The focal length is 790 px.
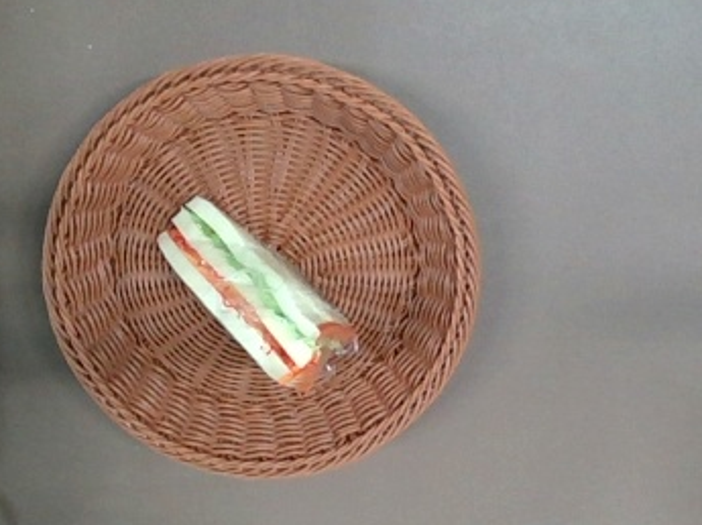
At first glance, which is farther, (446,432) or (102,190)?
(446,432)

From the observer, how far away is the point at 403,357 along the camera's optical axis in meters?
0.573

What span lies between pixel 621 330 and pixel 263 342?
29.5cm

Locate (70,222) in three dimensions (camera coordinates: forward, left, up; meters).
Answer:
(0.516, 0.186, 0.026)

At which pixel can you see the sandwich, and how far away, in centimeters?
[253,289], 48.9 centimeters

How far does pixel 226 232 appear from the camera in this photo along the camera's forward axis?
0.517 m

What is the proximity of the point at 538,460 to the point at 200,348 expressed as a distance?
0.285m

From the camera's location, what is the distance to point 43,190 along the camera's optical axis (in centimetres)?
55.9

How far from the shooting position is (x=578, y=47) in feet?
1.830

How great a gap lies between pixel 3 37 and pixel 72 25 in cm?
4.8

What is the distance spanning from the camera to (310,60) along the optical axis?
49.7 centimetres

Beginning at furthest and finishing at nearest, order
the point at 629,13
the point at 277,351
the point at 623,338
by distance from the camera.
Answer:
1. the point at 623,338
2. the point at 629,13
3. the point at 277,351

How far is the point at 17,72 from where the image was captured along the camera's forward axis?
0.539 m

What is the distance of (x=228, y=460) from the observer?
563mm

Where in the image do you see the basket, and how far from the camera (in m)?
[129, 340], 0.570 m

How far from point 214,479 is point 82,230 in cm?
22.9

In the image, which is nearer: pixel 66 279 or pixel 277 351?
pixel 277 351

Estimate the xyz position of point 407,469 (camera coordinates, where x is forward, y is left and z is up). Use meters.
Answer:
(0.630, -0.045, -0.167)

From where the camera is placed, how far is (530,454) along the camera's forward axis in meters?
0.633
